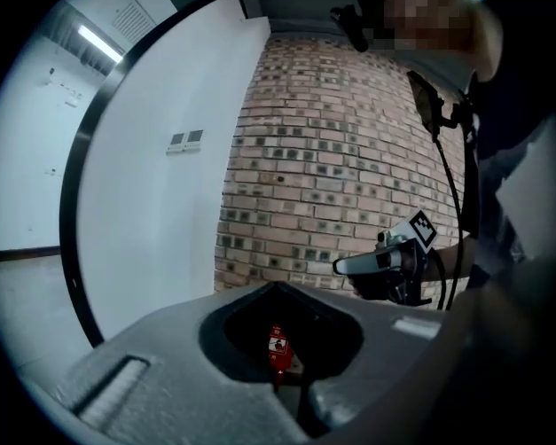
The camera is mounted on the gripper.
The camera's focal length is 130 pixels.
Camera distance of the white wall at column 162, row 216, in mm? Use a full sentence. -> From the viewpoint of this photo, the white wall at column 162, row 216 is 423 millimetres away.
